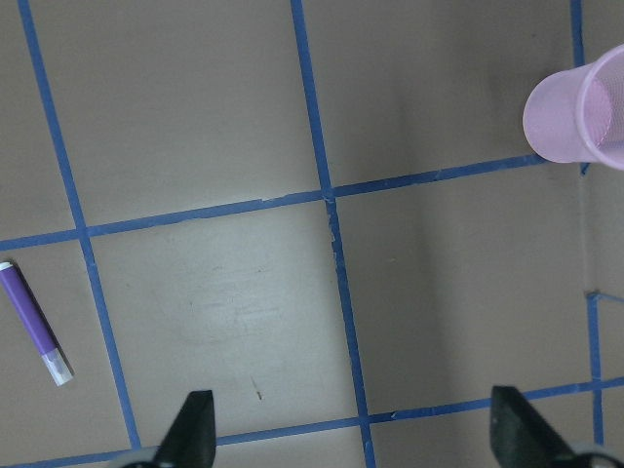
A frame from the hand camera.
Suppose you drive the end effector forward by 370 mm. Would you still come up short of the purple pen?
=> No
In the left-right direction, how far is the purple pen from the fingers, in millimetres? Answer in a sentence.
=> My estimate is 303 mm to the left.
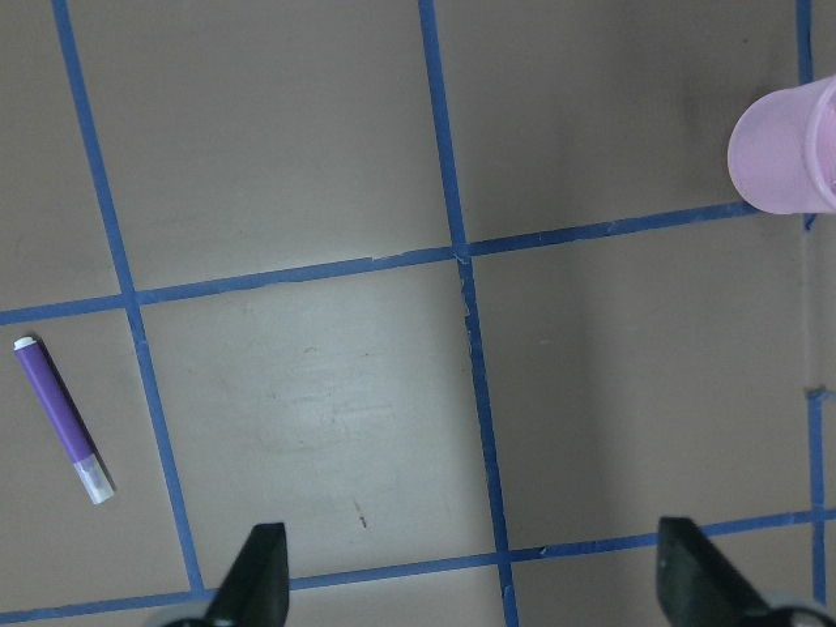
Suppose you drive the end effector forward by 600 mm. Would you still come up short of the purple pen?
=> No
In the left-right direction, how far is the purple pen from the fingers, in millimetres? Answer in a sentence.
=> My estimate is 280 mm to the left.
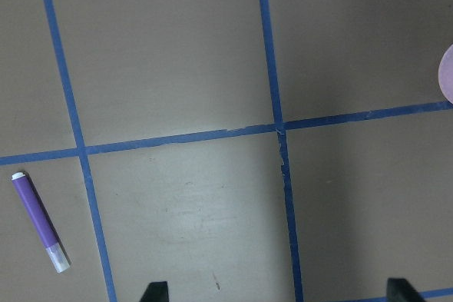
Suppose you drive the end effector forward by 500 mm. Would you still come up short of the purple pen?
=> No
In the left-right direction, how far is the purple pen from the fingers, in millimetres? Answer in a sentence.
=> My estimate is 261 mm to the left.
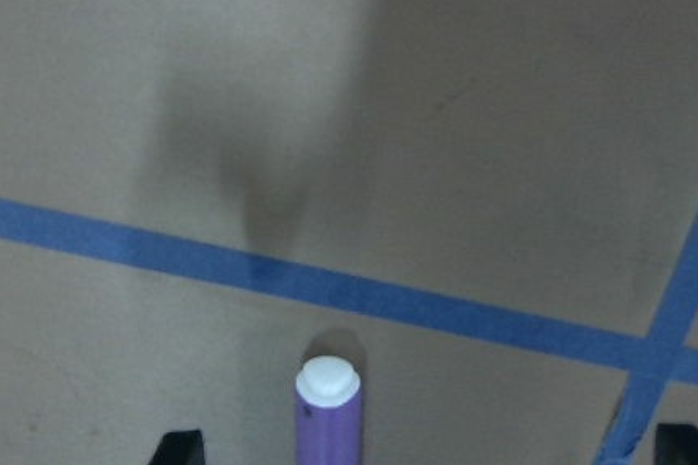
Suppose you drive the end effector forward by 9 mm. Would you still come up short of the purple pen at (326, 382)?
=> Yes
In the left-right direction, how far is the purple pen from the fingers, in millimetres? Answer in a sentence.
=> My estimate is 22 mm to the left.
